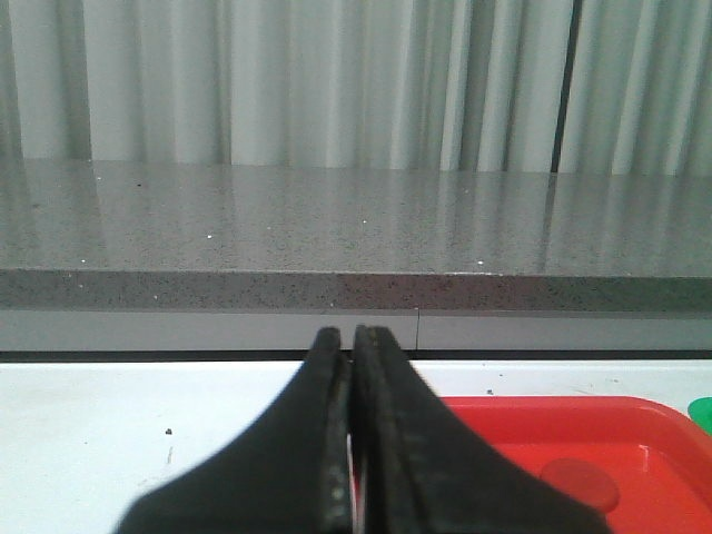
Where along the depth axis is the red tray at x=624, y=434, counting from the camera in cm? From the viewpoint of this photo, the red tray at x=624, y=434 is 43.4 centimetres away.
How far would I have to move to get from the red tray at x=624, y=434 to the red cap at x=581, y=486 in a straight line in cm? Measured in 3D, the distance from the red tray at x=624, y=434 to the red cap at x=581, y=486 is 17.9 centimetres.
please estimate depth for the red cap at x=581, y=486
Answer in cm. The estimated depth of the red cap at x=581, y=486 from the camera is 28.5 centimetres.
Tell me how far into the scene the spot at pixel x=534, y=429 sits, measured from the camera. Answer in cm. The camera is separated from the spot at pixel x=534, y=429 by 43.0 centimetres.
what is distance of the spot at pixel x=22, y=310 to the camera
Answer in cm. The spot at pixel x=22, y=310 lies at roughly 52.3 centimetres from the camera.
